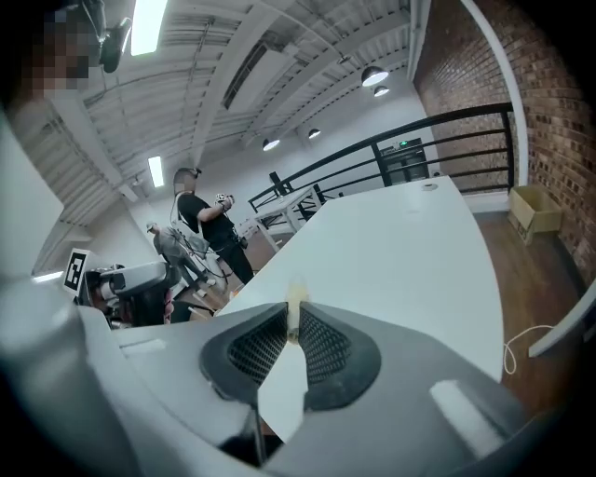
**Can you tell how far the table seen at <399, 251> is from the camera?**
0.8ft

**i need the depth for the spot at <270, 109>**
8.8ft

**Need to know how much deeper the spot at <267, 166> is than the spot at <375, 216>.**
13.8ft

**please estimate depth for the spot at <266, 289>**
1.3ft

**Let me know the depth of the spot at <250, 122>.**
10.2ft

